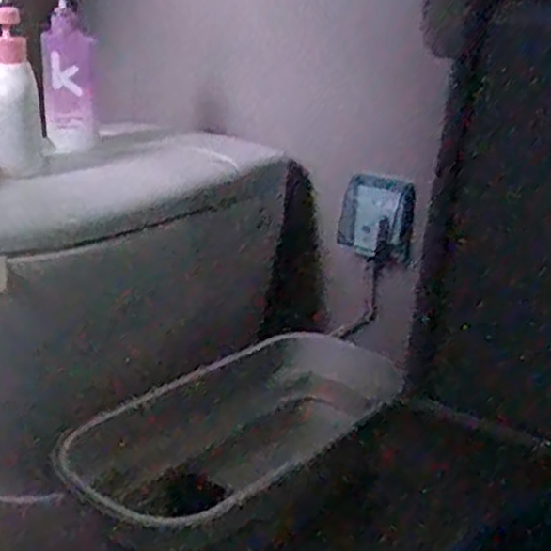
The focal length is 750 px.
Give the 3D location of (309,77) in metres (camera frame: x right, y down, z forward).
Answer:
(0.059, -0.342, 1.310)

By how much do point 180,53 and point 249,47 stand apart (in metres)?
0.230

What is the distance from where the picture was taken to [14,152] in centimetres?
103.3

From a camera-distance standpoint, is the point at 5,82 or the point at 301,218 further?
the point at 301,218

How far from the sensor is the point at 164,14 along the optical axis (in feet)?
5.023

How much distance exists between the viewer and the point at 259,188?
133.5 centimetres

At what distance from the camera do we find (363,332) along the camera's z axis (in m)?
1.504

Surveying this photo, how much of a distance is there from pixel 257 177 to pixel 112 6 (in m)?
0.596

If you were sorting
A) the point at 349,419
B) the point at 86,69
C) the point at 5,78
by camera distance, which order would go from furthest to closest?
1. the point at 349,419
2. the point at 86,69
3. the point at 5,78

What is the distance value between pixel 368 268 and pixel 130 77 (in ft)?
2.343

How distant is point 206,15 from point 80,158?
458mm

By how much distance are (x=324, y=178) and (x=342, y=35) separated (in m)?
0.328

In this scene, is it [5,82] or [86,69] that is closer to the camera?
[5,82]

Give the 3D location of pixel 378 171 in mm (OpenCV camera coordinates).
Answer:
(179, -181, 1321)

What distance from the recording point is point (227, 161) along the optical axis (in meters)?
1.276

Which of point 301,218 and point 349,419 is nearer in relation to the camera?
point 349,419

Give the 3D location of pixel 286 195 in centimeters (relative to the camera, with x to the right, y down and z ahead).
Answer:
(2.0, -14.8, 139.1)

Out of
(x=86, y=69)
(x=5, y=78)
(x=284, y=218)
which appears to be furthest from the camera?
(x=284, y=218)

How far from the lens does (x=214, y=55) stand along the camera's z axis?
4.868 ft

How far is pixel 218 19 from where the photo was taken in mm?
1426

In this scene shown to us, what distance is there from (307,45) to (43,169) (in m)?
0.488

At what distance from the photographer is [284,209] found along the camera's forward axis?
1.397 metres

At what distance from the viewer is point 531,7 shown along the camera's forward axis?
28.10 inches
